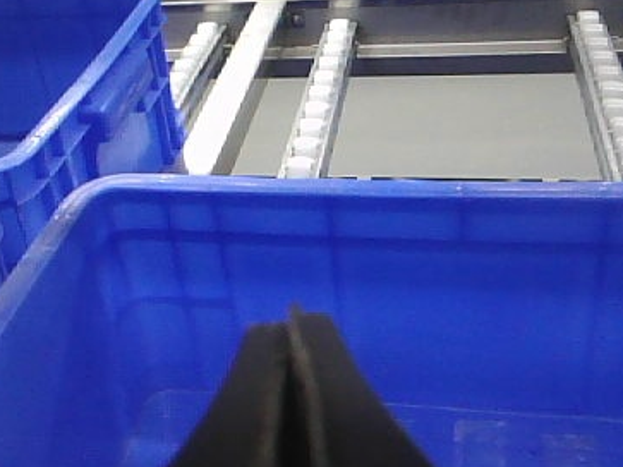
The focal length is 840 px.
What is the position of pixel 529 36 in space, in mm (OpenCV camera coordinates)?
(262, -236, 1003)

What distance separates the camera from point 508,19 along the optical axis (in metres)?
0.998

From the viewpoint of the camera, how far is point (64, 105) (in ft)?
1.799

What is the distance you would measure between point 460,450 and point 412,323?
7.7 centimetres

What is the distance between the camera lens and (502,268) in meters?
0.449

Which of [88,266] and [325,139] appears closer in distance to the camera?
[88,266]

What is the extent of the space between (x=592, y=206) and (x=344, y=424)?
35.8cm

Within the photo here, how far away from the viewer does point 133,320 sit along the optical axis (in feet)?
1.669

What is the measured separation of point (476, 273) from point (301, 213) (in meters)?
0.098

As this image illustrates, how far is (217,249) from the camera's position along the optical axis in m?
0.475

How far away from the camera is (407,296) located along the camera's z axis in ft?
1.546

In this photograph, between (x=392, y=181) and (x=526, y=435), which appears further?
(x=526, y=435)

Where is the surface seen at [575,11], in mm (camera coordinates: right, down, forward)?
(310, -260, 979)

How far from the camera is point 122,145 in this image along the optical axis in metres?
0.643

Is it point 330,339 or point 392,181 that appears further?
point 392,181

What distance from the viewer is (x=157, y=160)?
72.9 centimetres

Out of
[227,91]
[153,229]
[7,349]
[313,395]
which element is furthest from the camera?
[227,91]

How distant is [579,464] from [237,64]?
57.1 centimetres

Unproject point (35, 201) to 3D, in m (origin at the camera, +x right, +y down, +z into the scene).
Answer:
(-0.171, -0.020, 0.517)

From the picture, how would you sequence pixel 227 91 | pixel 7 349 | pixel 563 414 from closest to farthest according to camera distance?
pixel 7 349
pixel 563 414
pixel 227 91

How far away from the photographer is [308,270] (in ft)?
1.550

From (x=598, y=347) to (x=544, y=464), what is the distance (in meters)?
0.071
